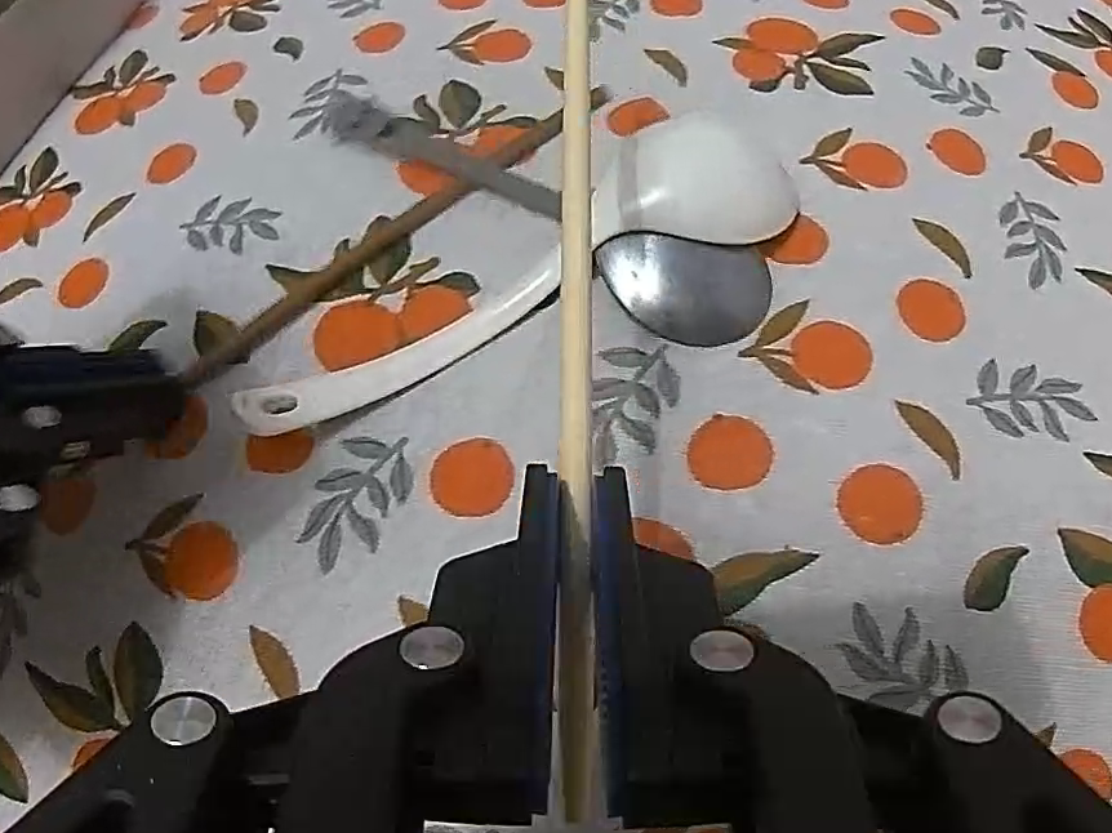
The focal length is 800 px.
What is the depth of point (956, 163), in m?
0.241
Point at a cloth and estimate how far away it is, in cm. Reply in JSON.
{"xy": [1068, 250], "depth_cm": 21.7}
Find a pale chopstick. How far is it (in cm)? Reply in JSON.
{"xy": [574, 355], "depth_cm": 14.2}
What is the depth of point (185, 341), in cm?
21.8
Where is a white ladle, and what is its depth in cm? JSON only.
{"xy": [689, 176], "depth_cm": 21.6}
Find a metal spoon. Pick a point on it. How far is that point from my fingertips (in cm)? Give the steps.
Where the fingertips would meet: pixel (579, 517), depth ≈ 12.9 cm
Metal spoon: pixel (689, 292), depth ≈ 21.1 cm
Ahead = object depth - fingertip depth = 21.1 - 12.9 = 8.2 cm
Right of the fingertips ≈ 3.0 cm
Down from the fingertips ≈ -3.8 cm
Total distance = √(ahead² + right² + down²) = √(8.2² + 3.0² + (-3.8)²) = 9.5 cm
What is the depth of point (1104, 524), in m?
0.166
